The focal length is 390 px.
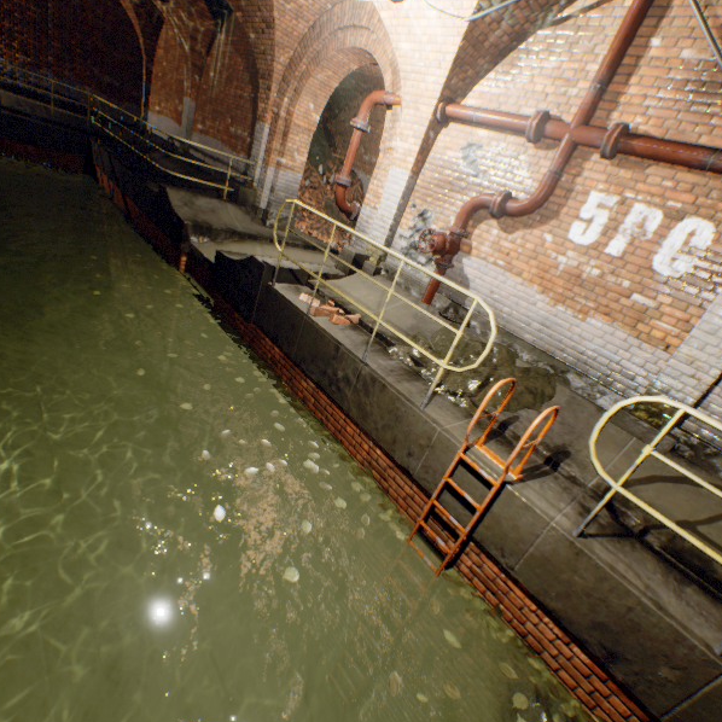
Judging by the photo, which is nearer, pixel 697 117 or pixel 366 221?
pixel 697 117

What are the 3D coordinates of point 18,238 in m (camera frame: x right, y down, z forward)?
(-12.03, -4.30, 13.43)

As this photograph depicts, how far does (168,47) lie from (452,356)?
52.9 feet

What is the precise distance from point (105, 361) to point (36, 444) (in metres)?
3.10

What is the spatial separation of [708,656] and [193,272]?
30.7 ft

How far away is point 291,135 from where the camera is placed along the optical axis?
9.35m

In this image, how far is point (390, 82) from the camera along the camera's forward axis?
23.1ft

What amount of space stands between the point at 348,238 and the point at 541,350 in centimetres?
963

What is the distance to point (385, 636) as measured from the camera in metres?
4.73

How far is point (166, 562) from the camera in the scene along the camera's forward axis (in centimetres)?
663

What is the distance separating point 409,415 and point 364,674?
146 inches

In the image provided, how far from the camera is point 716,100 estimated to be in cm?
411

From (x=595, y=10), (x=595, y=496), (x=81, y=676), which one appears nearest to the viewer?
(x=595, y=496)

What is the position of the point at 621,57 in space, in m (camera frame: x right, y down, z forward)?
(2.98, -3.48, 4.56)

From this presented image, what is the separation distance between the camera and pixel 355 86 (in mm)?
12991

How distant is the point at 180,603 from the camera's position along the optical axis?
6.16 metres

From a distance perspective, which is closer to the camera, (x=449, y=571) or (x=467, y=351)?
(x=449, y=571)

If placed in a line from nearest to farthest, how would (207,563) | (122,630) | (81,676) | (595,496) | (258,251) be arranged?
(595,496) < (81,676) < (122,630) < (207,563) < (258,251)

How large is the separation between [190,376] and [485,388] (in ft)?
23.2

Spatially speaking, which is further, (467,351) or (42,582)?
(42,582)

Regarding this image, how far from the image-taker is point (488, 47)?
5524mm

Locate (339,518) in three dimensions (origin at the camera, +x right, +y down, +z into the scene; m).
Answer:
(-0.29, 2.15, 5.22)

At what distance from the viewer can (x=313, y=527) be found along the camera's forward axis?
566 cm
